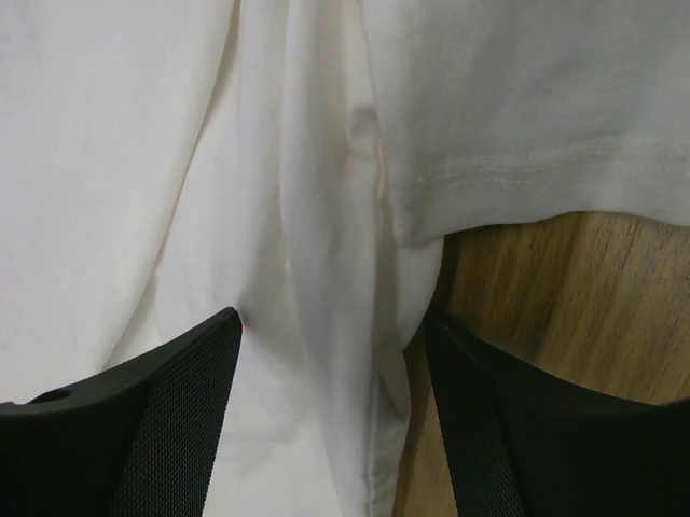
- What distance separates the spot at (101, 484) from the camera (mm)? Return JSON.
- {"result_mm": 67}
- Using depth, how far is the spot at (204, 222) from the spot at (101, 484) (mm)? Return JSON.
- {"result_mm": 112}
- The spot at (443, 208) and the spot at (110, 348): which of them is farther from the lens? Return JSON.
- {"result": "spot at (110, 348)"}
- In this picture, how far from the camera is the spot at (561, 143) (mm)? Return JSON.
- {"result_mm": 108}
- Verify: the spot at (204, 222) has smaller depth from the camera than the spot at (311, 271). Return JSON.
- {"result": false}
- How far back from the lens is the spot at (619, 390) (mm)? Return JSON.
- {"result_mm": 134}
- What is the true 3D distance from the spot at (443, 208) to the spot at (110, 348) (mm)? Return JSON.
- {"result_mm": 184}
- The spot at (311, 271) to the spot at (619, 390), how far (mm)? Return JSON.
- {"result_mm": 106}
